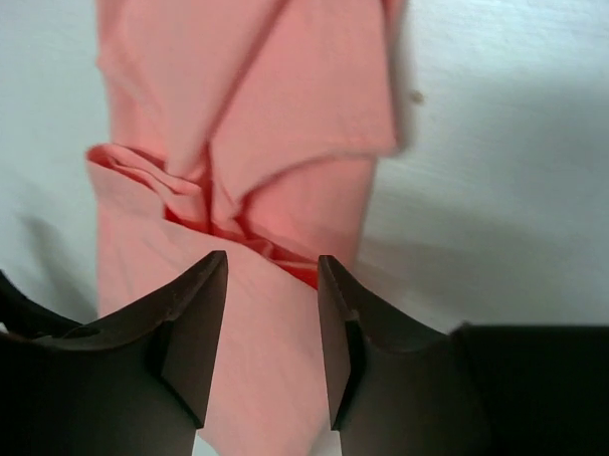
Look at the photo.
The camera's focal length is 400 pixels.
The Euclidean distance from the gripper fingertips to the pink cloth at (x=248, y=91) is 0.109 metres.
